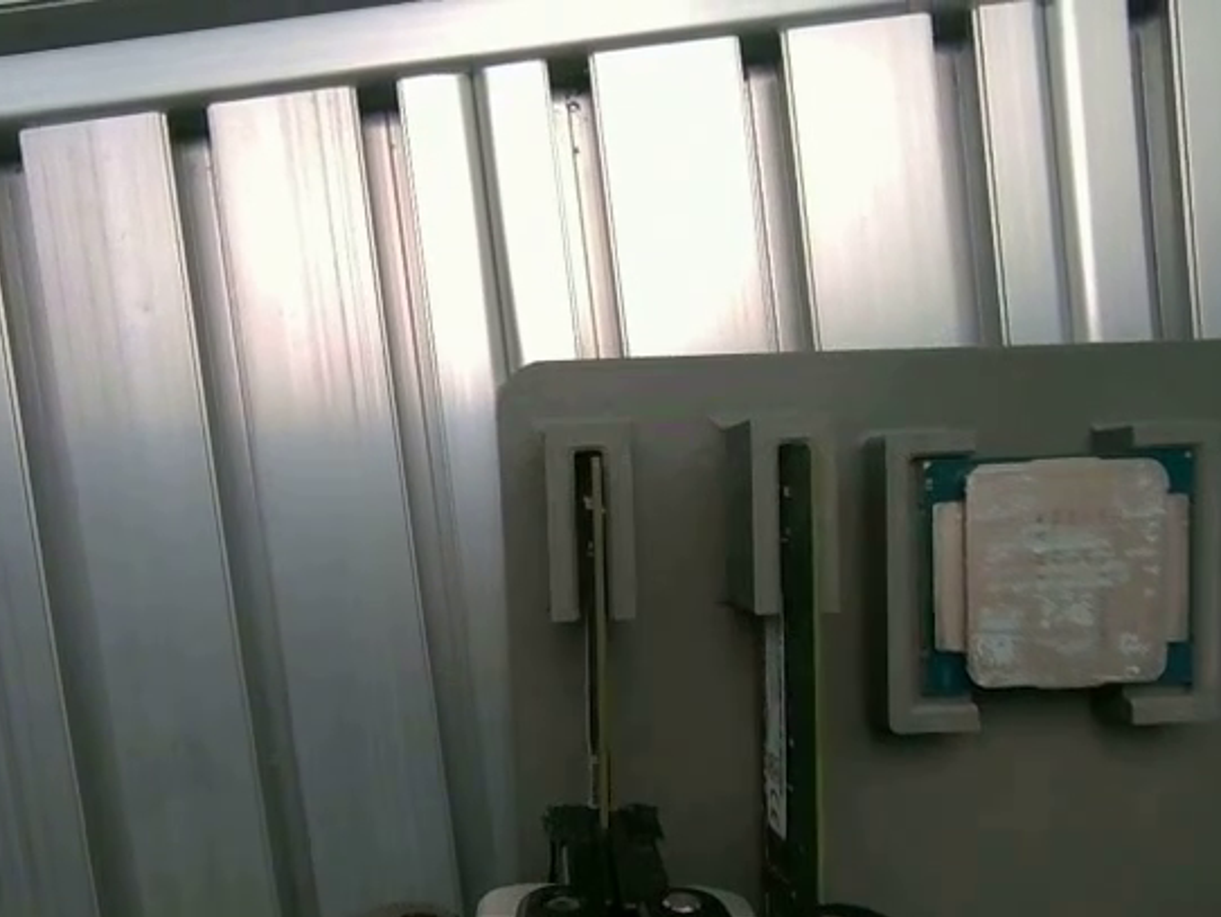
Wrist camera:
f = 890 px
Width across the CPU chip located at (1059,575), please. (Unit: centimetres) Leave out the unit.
3.8

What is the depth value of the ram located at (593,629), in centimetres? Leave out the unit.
16.1

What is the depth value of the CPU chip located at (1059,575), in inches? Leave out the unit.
6.5

